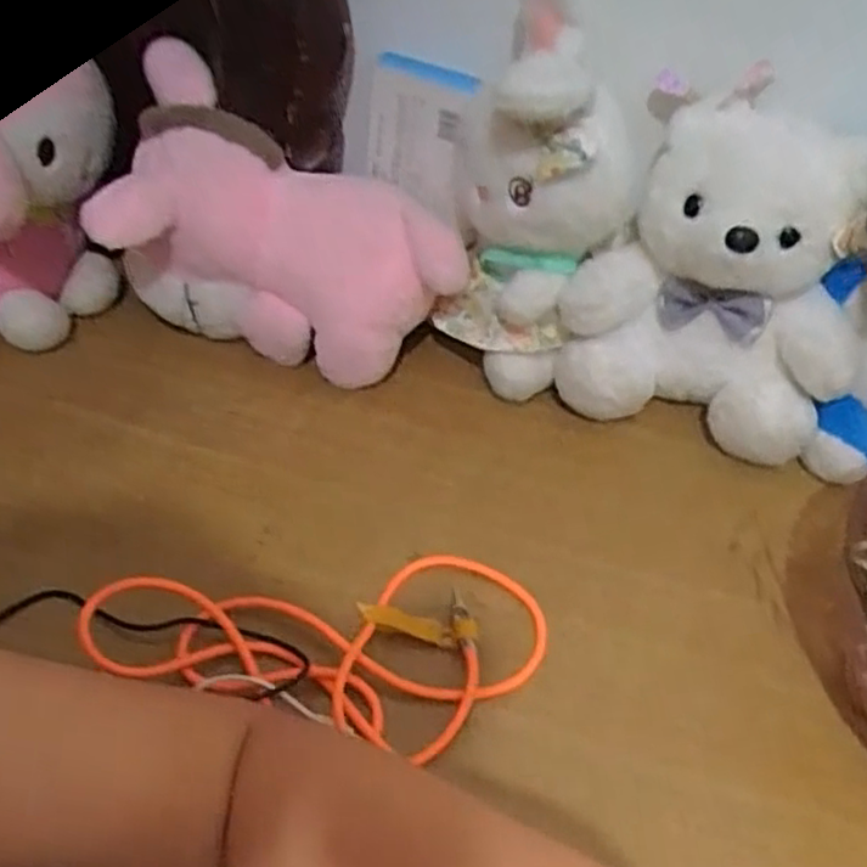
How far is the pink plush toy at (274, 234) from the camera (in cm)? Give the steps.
Opposite edges: (144, 58), (467, 283)
Real size ≈ 27.9 cm
Apparent size = √((467 − 144)² + (283 − 58)²) = 394 px
Focal length ≈ 850 px
Distance from the camera = focal length × real size / apparent size = 850 × 27.9 / 394 = 60.2 cm
